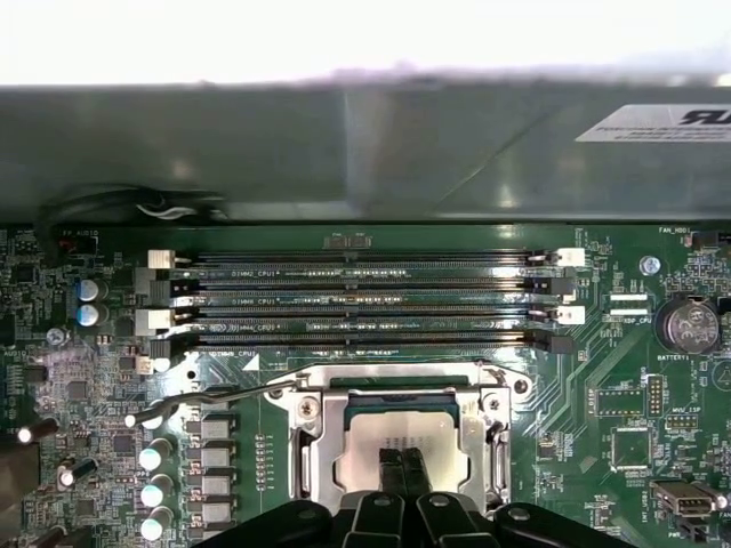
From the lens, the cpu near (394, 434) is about 0.166 m away.
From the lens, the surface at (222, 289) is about 0.169 m away.
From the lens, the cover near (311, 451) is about 0.166 m away.
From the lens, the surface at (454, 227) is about 0.166 m away.
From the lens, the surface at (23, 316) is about 0.169 m away.
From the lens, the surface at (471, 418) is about 0.168 m away.
